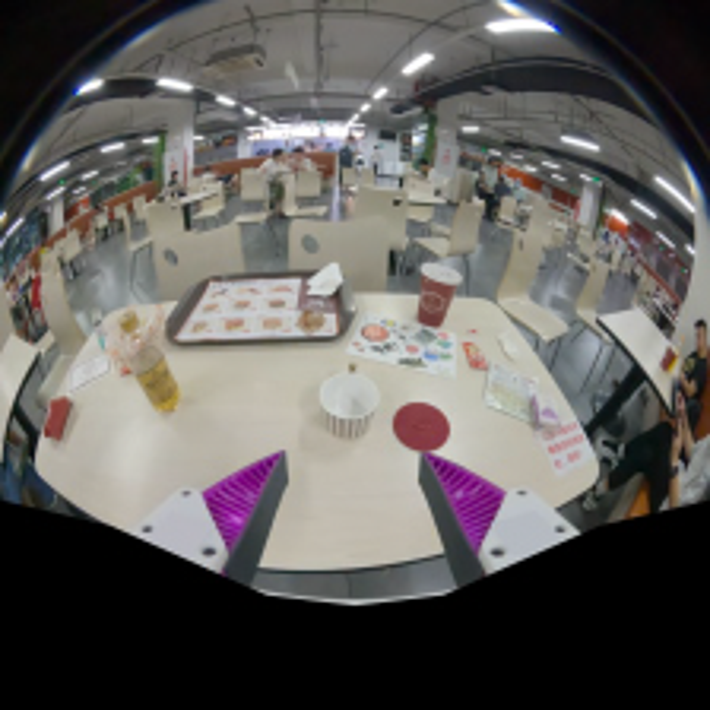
<question>Between the white ribbed cup at <347, 400> and the red cup at <435, 309>, what's closest to the camera?</question>
<answer>the white ribbed cup</answer>
<question>Depth estimate for the yellow-orange drink container at <153, 375>, please.</question>
<answer>~32.3 cm</answer>
<question>Can you estimate how far the yellow-orange drink container at <153, 375> is from the white ribbed cup at <347, 400>?</question>
<answer>~29.6 cm</answer>
